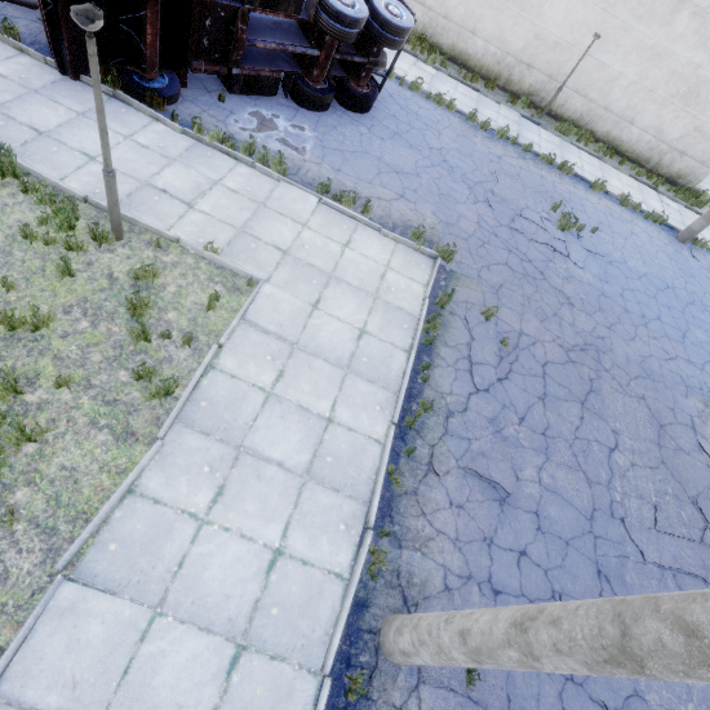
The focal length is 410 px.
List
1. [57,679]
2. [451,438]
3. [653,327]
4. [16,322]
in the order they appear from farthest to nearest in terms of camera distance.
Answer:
[653,327], [451,438], [16,322], [57,679]

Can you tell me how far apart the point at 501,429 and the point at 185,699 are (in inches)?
234

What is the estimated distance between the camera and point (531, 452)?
7.60m

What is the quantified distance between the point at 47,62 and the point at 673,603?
13.0 metres

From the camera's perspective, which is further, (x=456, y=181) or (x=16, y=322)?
(x=456, y=181)

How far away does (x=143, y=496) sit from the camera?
17.0ft

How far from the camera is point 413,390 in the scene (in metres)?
7.45

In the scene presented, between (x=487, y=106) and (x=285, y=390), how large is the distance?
16.1m

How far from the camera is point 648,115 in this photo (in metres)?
17.4

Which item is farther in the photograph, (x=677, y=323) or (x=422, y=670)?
(x=677, y=323)

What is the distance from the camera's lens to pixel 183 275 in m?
7.11

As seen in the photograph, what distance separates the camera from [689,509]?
819 centimetres

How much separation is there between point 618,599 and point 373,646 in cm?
359

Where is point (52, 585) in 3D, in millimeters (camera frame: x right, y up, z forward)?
(-3098, -2354, 4356)

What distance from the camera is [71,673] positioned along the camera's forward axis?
4.14 meters

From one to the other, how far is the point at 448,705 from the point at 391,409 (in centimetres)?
386

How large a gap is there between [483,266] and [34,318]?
9.10m

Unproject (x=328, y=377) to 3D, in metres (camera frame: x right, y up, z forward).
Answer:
(-0.44, -0.37, 6.99)

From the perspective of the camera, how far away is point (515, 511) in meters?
6.83

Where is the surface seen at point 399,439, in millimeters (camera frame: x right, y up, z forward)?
(738, -1376, 6813)

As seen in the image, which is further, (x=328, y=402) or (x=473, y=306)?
(x=473, y=306)

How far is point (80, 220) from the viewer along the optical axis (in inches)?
276

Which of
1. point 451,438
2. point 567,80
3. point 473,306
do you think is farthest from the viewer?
point 567,80
